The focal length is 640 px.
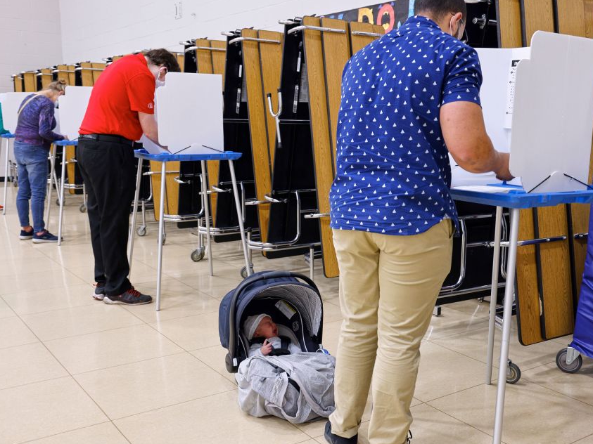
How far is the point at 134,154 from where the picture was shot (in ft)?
11.7

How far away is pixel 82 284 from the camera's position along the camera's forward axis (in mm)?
4168

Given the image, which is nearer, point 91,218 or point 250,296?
point 250,296

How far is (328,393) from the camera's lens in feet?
7.37

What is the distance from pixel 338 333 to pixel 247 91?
188 cm

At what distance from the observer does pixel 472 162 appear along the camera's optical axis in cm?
163

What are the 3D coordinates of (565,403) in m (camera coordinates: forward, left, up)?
(2.31, -1.00, -0.68)

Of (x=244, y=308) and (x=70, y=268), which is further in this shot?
(x=70, y=268)

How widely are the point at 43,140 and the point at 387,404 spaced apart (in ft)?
15.2

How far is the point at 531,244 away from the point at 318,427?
49.9 inches

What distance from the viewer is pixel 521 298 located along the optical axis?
2732mm

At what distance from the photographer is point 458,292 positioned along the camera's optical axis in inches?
121

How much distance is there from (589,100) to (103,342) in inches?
92.3

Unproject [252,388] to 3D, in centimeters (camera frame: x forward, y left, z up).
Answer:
(223, 16, -59)

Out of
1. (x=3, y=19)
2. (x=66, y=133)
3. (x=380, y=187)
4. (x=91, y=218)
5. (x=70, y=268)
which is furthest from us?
(x=3, y=19)

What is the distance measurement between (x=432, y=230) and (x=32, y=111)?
183 inches

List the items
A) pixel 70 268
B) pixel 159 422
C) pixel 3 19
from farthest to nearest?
pixel 3 19 → pixel 70 268 → pixel 159 422

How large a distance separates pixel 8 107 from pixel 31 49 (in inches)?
184

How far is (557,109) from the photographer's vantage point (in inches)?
75.1

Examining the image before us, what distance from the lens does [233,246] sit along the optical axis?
211 inches

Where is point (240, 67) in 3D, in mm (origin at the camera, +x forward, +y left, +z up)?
(4448, 388, 1074)

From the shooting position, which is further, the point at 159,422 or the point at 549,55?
the point at 159,422

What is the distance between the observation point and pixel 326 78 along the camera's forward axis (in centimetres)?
358
